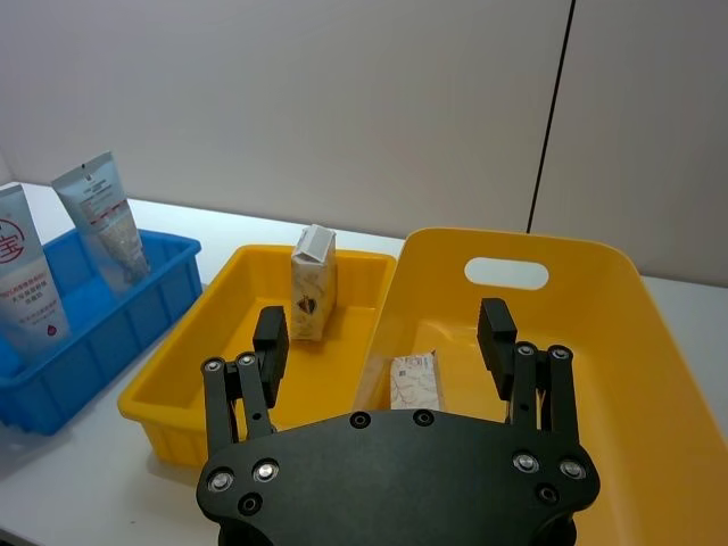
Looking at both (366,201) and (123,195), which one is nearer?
(123,195)

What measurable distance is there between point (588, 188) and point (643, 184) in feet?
0.20

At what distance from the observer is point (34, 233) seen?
0.40 metres

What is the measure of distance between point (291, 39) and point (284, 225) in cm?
27.0

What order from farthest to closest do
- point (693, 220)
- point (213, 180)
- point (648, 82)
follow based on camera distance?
point (213, 180) > point (693, 220) > point (648, 82)

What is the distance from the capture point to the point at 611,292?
16.33 inches

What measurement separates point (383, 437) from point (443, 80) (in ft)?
1.70

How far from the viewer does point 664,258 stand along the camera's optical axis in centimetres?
57.6

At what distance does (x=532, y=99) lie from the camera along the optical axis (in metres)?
0.52

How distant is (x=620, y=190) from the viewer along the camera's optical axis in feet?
1.79

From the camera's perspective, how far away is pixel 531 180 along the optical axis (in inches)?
22.62

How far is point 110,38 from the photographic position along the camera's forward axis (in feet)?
2.15

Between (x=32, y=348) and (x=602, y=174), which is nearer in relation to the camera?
(x=32, y=348)

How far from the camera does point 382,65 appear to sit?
1.824 ft

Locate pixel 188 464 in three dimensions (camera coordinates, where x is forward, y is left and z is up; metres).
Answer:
(0.357, 0.142, -0.154)

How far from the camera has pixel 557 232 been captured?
1.973 feet

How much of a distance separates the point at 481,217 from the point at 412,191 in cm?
10.4

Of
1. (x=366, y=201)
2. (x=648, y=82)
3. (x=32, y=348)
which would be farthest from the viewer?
(x=366, y=201)

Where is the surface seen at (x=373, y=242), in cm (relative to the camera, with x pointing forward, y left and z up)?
(66.8, -1.3, 4.5)

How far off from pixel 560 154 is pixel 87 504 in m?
0.59

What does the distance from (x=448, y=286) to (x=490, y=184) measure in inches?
7.64

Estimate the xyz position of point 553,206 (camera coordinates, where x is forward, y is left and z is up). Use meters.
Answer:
(0.584, -0.247, 0.087)

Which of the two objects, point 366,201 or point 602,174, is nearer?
point 602,174
